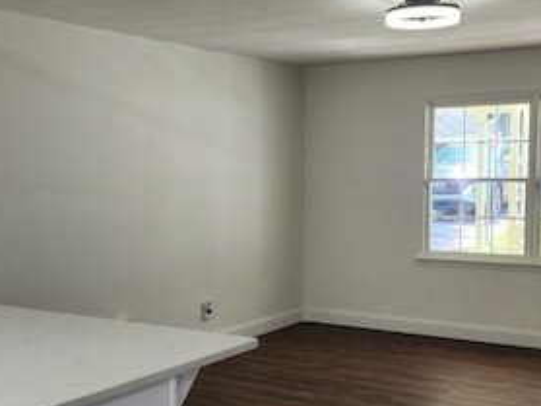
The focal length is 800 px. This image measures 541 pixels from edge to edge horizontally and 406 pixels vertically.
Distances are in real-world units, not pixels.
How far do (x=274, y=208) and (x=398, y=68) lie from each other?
157cm

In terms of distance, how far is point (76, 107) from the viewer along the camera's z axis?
16.4 ft

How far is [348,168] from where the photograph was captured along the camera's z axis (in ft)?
23.4

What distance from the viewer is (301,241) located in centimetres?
736

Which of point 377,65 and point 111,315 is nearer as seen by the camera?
point 111,315

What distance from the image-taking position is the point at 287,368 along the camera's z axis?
561 centimetres

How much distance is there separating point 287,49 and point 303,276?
7.32ft

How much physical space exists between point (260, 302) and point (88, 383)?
4.85 metres

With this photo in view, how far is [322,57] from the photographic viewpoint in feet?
21.8

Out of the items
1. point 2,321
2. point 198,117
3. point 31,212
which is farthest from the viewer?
point 198,117

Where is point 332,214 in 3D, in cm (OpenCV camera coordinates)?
(56, 11, 723)

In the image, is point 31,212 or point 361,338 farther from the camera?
point 361,338

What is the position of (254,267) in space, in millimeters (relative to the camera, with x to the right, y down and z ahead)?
(-131, 544, 6720)

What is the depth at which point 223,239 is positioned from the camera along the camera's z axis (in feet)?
20.8

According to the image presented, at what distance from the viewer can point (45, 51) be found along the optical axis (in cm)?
480

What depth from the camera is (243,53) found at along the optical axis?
6.34 m

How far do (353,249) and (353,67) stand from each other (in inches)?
62.6

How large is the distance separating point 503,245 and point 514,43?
1592mm

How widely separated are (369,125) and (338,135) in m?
0.31

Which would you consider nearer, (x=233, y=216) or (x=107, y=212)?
(x=107, y=212)

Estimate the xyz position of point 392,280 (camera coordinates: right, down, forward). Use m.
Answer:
(1.06, 0.68, 6.93)

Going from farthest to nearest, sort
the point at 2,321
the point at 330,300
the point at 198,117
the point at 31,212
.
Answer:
1. the point at 330,300
2. the point at 198,117
3. the point at 31,212
4. the point at 2,321

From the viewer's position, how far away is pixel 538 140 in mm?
6245
